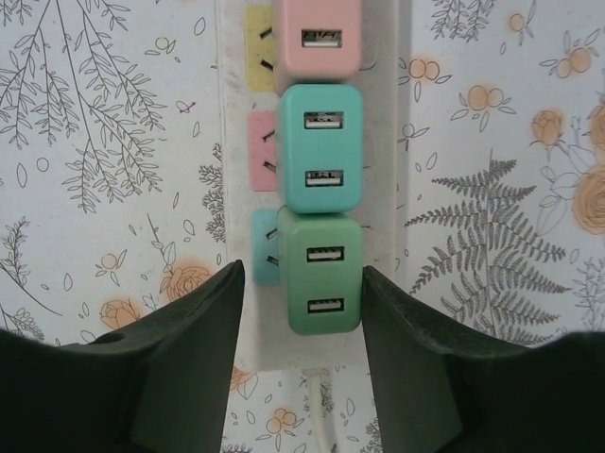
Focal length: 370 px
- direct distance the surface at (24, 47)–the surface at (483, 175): 237 millimetres
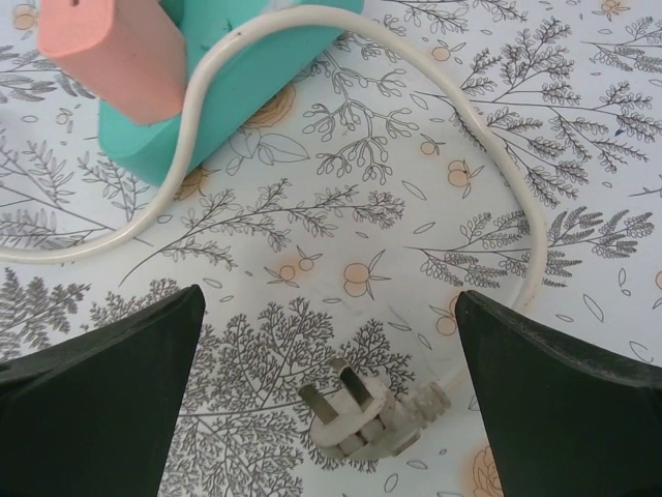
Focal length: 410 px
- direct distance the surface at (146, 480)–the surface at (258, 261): 95 millimetres
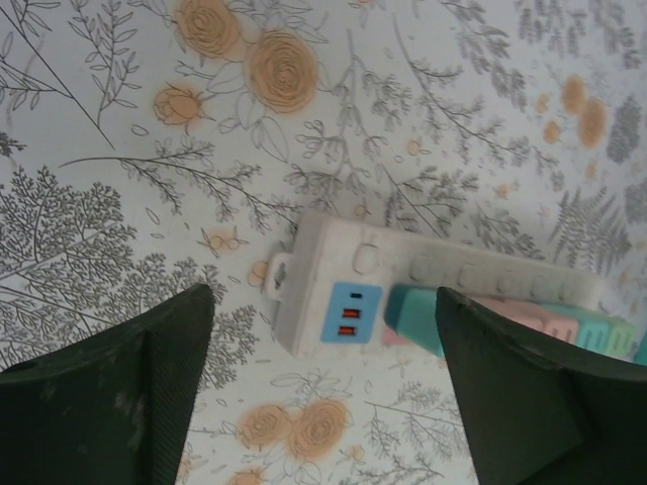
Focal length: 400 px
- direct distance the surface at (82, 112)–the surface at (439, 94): 203 millimetres
